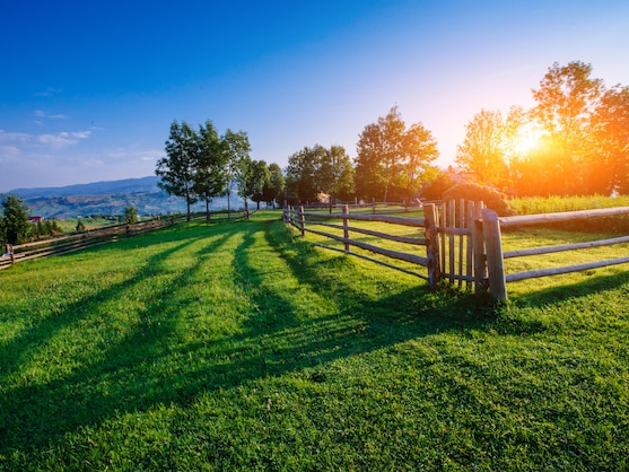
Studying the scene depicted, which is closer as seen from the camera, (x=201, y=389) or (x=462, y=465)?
(x=462, y=465)

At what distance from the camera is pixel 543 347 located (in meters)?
3.73

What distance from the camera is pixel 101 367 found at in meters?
3.89

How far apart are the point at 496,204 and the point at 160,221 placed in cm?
3341

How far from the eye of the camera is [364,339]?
4340mm

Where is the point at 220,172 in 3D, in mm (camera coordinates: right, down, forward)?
(-11949, -8101, 36873)

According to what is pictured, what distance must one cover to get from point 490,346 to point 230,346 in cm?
354

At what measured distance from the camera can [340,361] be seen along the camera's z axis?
12.4 feet

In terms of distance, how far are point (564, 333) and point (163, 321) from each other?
6241 mm

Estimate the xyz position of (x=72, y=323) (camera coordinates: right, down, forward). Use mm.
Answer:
(-4614, 1669, 5452)

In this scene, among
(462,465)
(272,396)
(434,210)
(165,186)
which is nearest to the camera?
(462,465)

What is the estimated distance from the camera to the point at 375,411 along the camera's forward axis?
9.48ft

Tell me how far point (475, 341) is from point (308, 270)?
5035 millimetres

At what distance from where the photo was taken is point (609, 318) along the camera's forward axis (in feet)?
13.9

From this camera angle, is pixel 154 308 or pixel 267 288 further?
pixel 267 288

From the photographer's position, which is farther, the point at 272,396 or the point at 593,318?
the point at 593,318

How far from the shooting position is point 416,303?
5.41m

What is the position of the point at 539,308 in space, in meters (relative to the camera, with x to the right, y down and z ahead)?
(3.46, 1.12, 4.63)

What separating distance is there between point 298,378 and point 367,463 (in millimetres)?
1257

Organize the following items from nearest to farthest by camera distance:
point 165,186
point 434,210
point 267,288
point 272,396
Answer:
1. point 272,396
2. point 434,210
3. point 267,288
4. point 165,186

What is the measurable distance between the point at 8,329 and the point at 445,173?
54847 millimetres

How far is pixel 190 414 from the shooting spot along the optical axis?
9.69 ft

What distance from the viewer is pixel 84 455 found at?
8.35 ft
